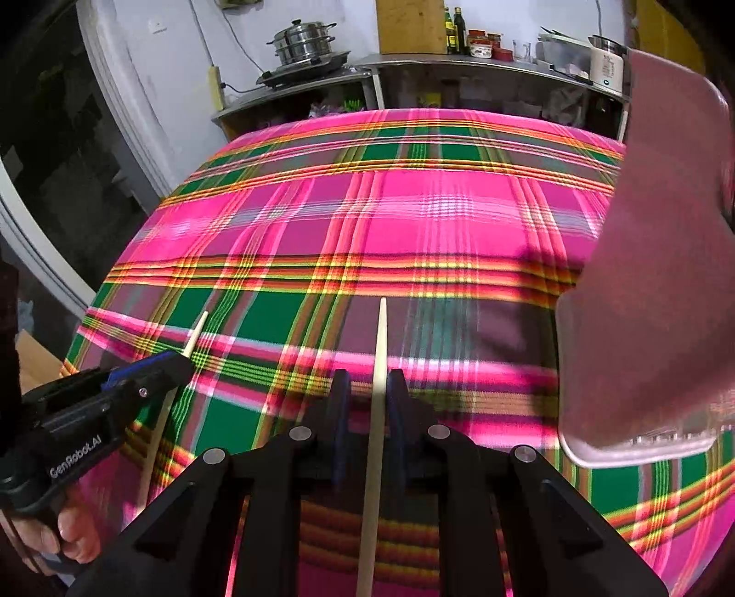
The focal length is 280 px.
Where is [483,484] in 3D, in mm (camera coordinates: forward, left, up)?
(56, -29, -44)

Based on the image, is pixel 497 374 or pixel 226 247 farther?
pixel 226 247

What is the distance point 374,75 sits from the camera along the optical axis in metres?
0.759

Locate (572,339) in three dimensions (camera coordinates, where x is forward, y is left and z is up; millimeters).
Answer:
(113, -102, -15)

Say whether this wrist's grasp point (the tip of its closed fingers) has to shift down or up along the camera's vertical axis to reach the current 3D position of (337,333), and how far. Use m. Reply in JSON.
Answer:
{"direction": "up", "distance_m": 0.023}

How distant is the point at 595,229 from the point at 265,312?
0.245 metres

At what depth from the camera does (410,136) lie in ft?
0.910

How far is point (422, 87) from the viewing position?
0.987m

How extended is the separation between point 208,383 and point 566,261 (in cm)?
23.3

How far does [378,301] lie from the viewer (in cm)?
15.5

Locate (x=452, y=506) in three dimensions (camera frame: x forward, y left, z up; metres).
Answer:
(0.051, -0.020, -0.045)

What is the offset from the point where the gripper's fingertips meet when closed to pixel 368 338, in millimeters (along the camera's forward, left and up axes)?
(14, 0, 22)

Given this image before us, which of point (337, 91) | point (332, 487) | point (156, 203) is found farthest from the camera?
point (156, 203)

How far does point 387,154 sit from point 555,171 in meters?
0.173

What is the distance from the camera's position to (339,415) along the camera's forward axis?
8.7 cm

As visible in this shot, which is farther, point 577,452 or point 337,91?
point 337,91

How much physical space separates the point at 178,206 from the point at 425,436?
0.390 meters

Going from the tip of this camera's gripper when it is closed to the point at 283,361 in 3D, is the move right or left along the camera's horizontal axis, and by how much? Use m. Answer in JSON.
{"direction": "left", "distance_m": 0.046}

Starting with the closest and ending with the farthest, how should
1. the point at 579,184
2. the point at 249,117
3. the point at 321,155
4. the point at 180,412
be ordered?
1. the point at 180,412
2. the point at 579,184
3. the point at 321,155
4. the point at 249,117

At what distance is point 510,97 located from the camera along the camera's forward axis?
0.920 meters

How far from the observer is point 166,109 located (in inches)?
27.00

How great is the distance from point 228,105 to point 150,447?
1.404 metres

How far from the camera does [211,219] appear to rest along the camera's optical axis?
251 mm

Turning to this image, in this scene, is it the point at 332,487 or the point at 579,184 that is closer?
the point at 332,487

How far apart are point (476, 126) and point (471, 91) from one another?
105.8 centimetres

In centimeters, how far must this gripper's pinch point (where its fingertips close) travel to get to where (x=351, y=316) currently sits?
4.1

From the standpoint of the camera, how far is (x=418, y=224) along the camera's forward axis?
0.597 feet
